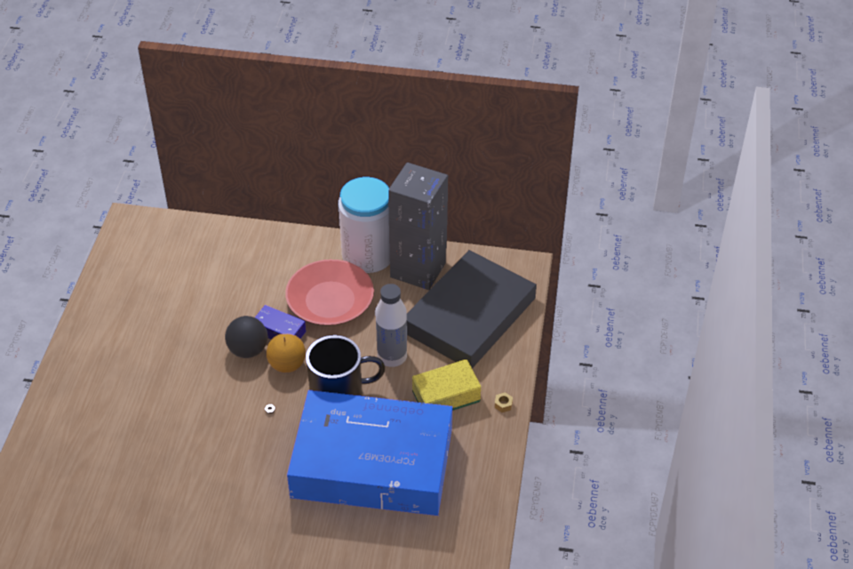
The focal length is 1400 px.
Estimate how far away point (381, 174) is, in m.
2.636
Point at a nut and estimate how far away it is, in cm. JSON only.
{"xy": [505, 398], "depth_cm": 213.7}
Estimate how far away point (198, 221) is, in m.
2.404
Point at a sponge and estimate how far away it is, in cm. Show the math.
Location: (448, 386)
Edge pixels: (416, 398), (476, 379)
Size in the image = √((476 - 416)² + (398 - 379)²) = 63 px
Real size ≈ 9.7 cm
Depth = focal length × real size / size in the image = 1400 × 9.7 / 63 = 215.6 cm
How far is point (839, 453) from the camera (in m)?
3.065
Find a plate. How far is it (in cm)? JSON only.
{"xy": [329, 292], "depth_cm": 228.9}
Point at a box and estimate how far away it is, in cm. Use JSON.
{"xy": [469, 308], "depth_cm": 222.2}
